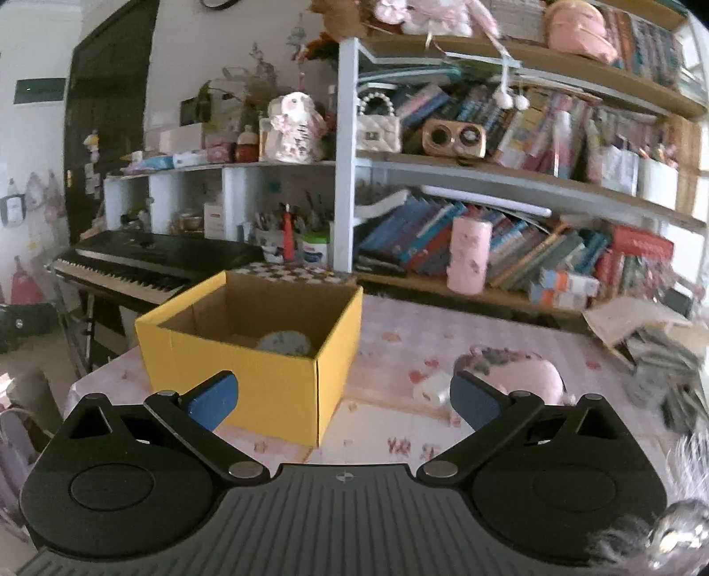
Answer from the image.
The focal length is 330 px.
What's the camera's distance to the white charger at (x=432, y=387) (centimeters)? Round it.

41 centimeters.

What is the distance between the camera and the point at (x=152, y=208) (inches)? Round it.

43 inches.

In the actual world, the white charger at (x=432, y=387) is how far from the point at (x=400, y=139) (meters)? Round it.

0.54 meters.

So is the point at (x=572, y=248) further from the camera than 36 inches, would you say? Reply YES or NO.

NO.

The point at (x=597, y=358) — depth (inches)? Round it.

20 inches.

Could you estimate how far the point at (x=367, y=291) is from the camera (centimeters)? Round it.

84 centimeters.

